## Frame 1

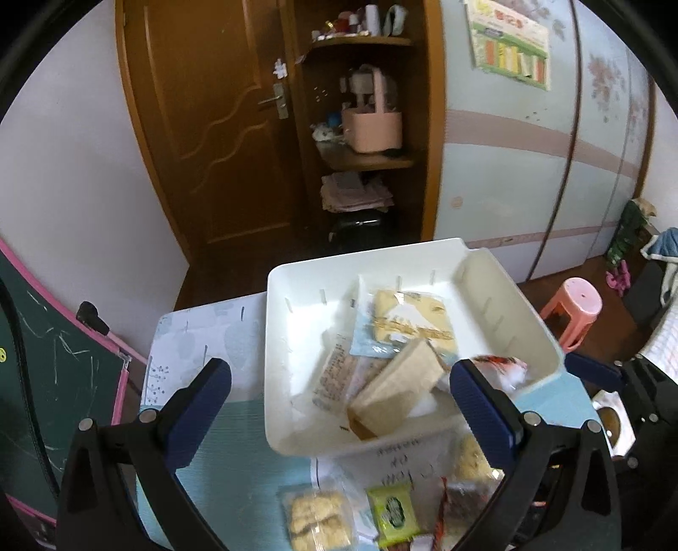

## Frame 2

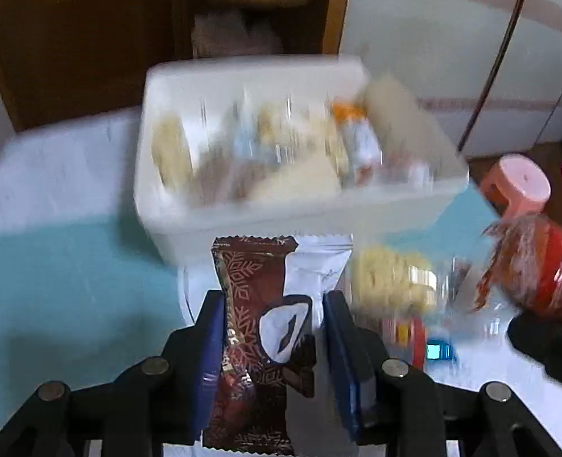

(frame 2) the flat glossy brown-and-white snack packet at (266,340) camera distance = 0.110 m.
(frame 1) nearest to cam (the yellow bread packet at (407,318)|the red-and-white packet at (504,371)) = The red-and-white packet.
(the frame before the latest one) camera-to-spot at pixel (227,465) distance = 0.240 m.
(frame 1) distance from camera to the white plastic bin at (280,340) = 0.314 m.
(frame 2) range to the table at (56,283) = 0.299 m.
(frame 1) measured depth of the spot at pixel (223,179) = 1.225 m.
